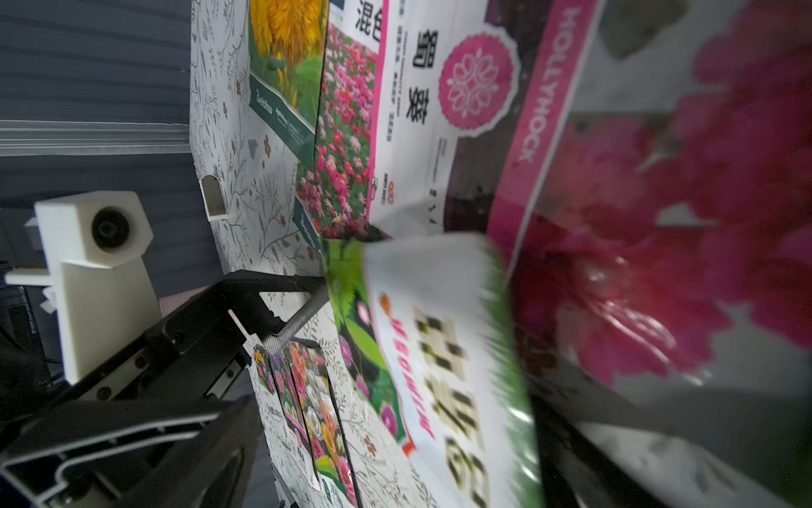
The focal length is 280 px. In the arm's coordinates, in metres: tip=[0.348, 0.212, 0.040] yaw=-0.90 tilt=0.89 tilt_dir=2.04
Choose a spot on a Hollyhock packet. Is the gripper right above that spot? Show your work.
Hollyhock packet: pixel (593, 185)
Going straight down, the gripper lands at: (421, 392)
Offset right in the picture: about 0.035 m
Offset up in the picture: about 0.071 m
Picture right, in the arm's axes = (cos(yaw), sin(yaw)) = (cos(-0.90), sin(-0.90)) = (0.622, -0.783)
Picture up, in the arm's axes = (-sin(yaw), cos(yaw)) = (0.783, 0.622)
Move = offset right * picture right + offset up * picture up = 0.035 * (0.622, -0.783) + 0.071 * (0.783, 0.622) = (0.077, 0.017) m
New position = tip + move = (0.348, 0.212) + (0.077, 0.017) = (0.425, 0.229) m
Distance to move = sqrt(0.077^2 + 0.017^2) = 0.079 m
Lined up (within 0.02 m)? 0.079 >= 0.02, so no
